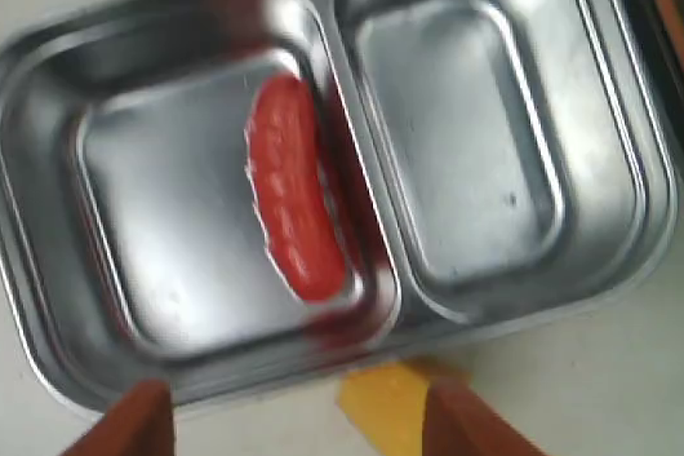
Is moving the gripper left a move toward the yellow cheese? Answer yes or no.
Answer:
No
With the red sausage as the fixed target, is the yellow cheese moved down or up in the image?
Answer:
Up
